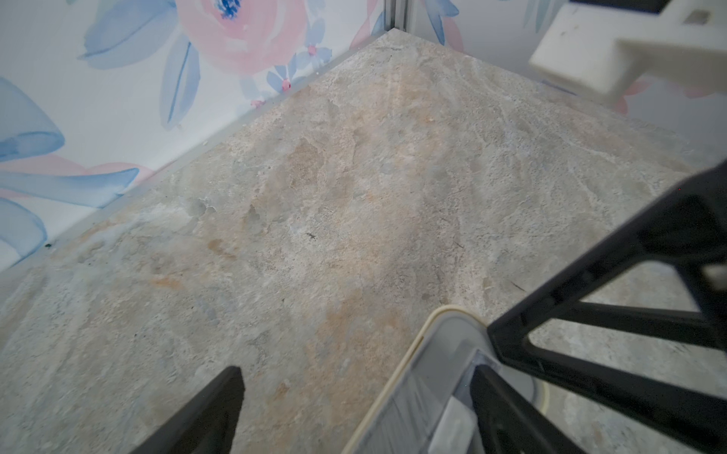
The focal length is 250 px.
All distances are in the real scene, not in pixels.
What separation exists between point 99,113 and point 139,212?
90 mm

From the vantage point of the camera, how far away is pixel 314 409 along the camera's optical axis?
155 millimetres

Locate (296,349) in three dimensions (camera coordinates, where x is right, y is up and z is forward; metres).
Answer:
(-0.042, -0.075, 0.172)

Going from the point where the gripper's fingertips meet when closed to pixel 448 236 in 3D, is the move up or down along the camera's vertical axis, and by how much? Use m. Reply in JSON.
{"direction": "up", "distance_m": 0.046}

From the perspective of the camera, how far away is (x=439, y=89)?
308mm

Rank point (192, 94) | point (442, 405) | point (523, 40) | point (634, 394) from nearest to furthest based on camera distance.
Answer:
1. point (634, 394)
2. point (442, 405)
3. point (192, 94)
4. point (523, 40)

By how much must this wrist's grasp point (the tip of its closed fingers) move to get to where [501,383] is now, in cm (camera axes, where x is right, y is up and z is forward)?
(4.6, 0.5, -1.4)

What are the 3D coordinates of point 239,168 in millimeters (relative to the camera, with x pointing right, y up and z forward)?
(-121, 59, 260)

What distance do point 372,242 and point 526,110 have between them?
0.762 feet

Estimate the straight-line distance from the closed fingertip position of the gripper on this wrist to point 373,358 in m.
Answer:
0.078

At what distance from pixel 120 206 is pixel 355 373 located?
10.50 inches

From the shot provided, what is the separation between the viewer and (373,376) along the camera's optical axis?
16.2cm

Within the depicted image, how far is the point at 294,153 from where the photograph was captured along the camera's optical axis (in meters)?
0.267

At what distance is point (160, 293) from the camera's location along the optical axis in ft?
0.648

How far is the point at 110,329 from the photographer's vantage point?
0.610ft

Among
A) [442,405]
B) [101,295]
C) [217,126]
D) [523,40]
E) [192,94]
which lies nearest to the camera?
[442,405]

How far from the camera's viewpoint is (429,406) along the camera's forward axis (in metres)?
0.153

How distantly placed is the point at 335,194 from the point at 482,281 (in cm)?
14.0

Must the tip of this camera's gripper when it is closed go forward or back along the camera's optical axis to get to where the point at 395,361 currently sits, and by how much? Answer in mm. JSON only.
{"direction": "forward", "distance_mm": 70}

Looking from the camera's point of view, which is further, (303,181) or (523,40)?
(523,40)

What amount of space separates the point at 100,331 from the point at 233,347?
0.336 feet

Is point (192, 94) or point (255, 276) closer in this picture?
point (255, 276)

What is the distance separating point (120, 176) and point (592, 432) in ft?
1.416

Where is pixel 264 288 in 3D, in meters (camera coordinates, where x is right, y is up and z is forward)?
(-0.072, -0.041, 0.195)

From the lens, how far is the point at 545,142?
0.256 meters

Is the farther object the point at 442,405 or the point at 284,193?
the point at 284,193

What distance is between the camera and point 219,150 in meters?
0.276
